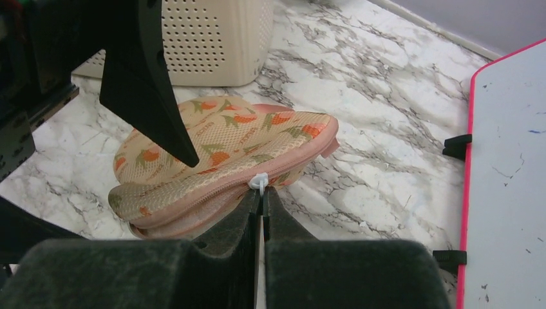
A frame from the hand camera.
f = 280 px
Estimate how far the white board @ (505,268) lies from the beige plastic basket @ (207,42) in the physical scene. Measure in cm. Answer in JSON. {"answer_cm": 39.2}
